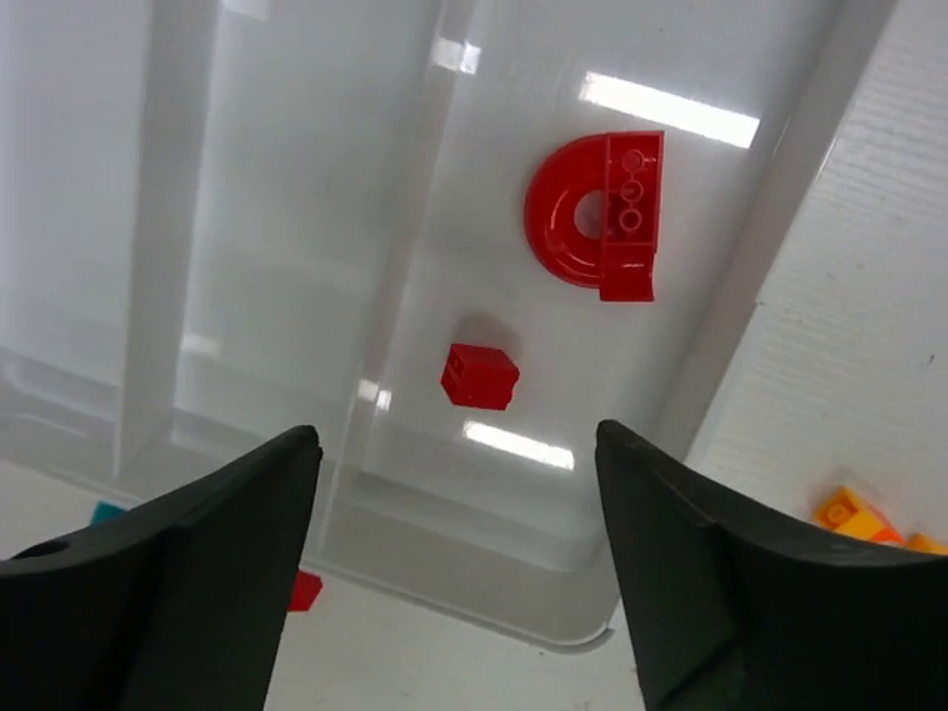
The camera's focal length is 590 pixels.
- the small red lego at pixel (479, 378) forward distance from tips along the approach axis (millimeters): 40
